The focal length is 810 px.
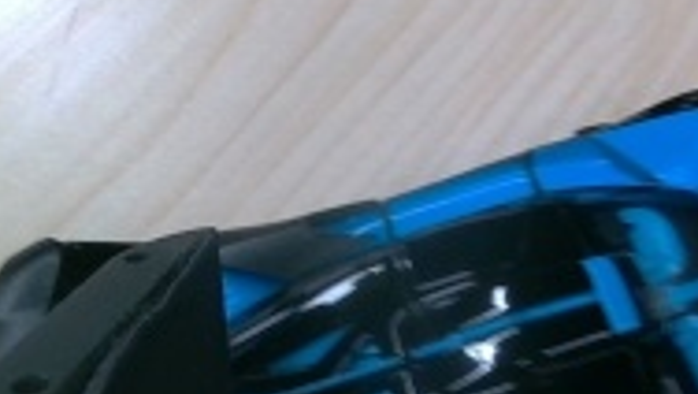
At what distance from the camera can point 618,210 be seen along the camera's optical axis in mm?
121

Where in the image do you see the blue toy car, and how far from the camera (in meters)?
[555, 351], 0.108 meters

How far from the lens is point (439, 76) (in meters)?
0.171

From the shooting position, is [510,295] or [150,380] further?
[510,295]

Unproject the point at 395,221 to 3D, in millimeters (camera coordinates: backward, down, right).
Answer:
(-124, 4, 8)

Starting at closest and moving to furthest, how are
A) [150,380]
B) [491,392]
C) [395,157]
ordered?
[150,380] < [491,392] < [395,157]

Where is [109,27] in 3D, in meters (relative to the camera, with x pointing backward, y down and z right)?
(-0.187, -0.037, -0.052)

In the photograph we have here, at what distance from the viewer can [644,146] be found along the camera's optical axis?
0.127 meters

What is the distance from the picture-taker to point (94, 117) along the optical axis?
0.575 ft

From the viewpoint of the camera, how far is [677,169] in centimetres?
12.5

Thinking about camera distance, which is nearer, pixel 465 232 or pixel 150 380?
pixel 150 380

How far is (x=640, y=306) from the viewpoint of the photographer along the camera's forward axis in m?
0.112

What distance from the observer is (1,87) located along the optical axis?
0.182 meters

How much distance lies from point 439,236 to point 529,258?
1.4 cm

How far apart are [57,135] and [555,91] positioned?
0.103 meters

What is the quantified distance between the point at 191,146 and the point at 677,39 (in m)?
0.105

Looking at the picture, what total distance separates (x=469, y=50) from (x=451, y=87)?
0.011m

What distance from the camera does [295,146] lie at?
0.166m
